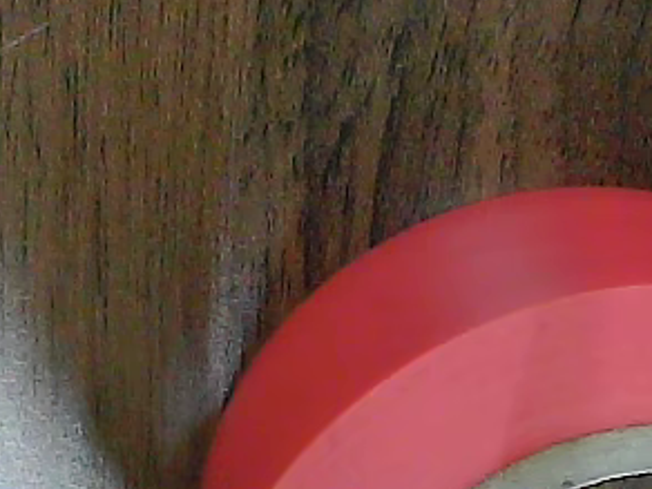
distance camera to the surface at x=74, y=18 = 7.2 cm
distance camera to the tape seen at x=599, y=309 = 7.2 cm
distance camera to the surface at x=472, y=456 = 7.6 cm
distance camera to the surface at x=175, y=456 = 8.9 cm
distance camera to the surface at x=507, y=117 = 8.0 cm
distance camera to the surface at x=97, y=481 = 8.9 cm
